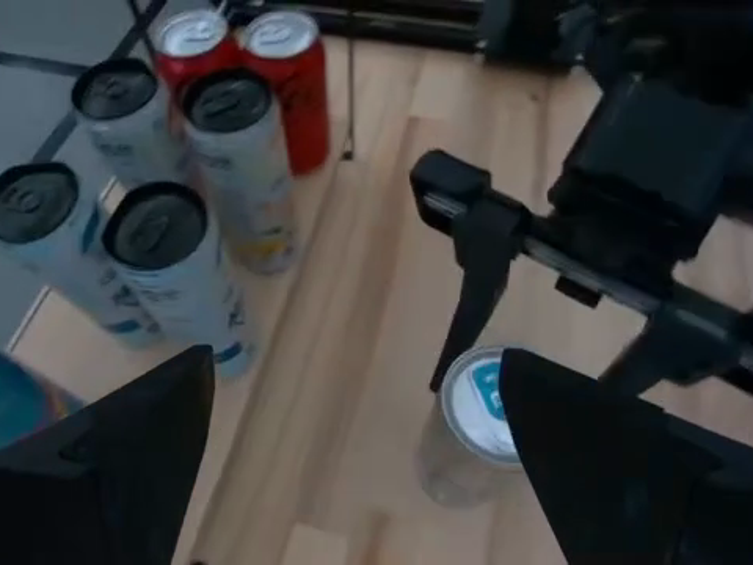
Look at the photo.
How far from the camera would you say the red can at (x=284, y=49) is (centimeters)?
I'd estimate 37 centimeters.
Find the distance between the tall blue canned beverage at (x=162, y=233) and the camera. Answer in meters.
I'd say 0.25 meters.
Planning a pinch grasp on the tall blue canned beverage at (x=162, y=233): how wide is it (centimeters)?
Approximately 5 centimeters.
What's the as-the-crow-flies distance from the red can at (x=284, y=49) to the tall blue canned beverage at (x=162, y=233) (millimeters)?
About 193 millimeters, straight-line.
